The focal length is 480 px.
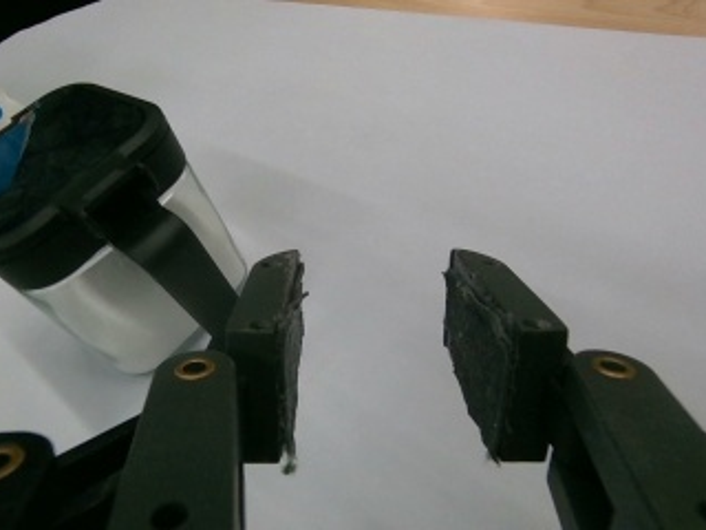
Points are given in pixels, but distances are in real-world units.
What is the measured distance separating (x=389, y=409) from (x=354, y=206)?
0.10 metres

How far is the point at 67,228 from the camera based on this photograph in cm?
13.5

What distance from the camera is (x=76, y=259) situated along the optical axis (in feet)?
0.47

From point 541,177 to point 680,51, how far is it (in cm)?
12.2

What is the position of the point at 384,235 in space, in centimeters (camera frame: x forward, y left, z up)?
(22.0, -1.4, 1.4)

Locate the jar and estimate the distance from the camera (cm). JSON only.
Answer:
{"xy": [91, 255], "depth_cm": 14.4}

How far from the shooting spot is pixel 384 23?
1.149 feet

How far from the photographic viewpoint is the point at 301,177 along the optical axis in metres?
0.26

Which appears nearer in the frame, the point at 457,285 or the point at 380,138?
the point at 457,285

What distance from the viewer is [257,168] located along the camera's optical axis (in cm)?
27.0

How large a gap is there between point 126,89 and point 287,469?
0.33 meters

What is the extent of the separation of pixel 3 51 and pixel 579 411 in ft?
2.02

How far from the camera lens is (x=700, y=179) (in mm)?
205

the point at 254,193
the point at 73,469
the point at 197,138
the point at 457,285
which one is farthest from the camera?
the point at 197,138

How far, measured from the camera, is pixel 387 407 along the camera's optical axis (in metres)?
0.17

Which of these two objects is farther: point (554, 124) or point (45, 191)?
point (554, 124)

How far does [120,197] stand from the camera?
0.432 ft

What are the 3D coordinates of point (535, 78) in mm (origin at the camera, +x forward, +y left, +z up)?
(272, -102, 105)
